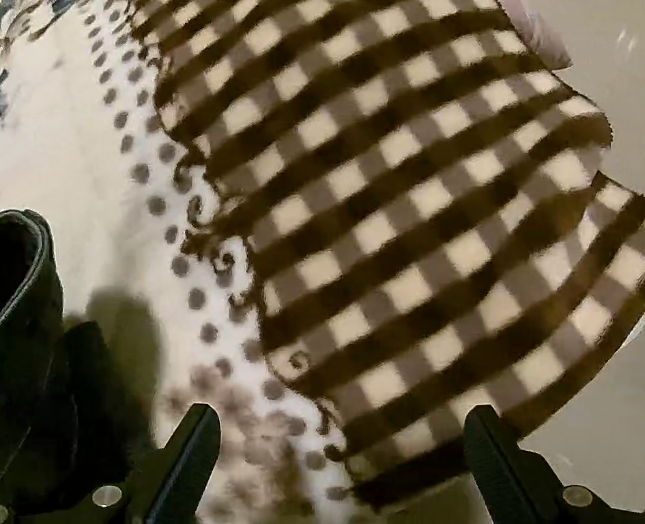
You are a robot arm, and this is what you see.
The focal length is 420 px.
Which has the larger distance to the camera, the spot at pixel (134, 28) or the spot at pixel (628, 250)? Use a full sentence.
In terms of distance to the camera, between the spot at pixel (134, 28) and the spot at pixel (628, 250) the larger belongs to the spot at pixel (134, 28).
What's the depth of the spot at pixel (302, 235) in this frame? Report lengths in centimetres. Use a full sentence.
From the lens, the spot at pixel (302, 235) is about 20.4 cm away.
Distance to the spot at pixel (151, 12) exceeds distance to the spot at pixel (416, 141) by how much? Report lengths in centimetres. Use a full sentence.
Measured from the camera, the spot at pixel (151, 12) sits behind the spot at pixel (416, 141) by 4.5 cm.
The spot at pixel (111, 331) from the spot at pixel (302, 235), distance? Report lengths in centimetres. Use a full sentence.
The straight-line distance between the spot at pixel (111, 331) and the spot at pixel (302, 235) is 12.8 cm.
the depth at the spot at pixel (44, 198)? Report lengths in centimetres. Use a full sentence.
From the lens, the spot at pixel (44, 198) is about 24.9 cm away.
